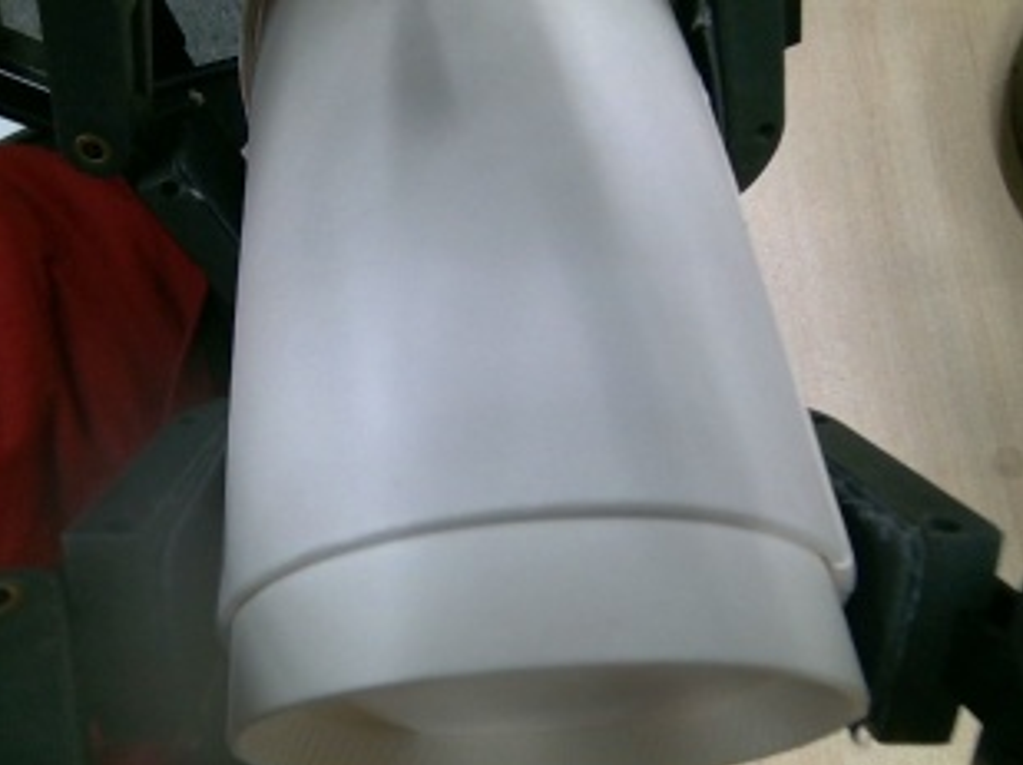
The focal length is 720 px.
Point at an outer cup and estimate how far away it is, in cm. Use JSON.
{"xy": [494, 299], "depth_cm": 6.1}
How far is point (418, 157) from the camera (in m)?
0.067
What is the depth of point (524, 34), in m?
0.071
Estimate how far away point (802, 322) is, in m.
0.164
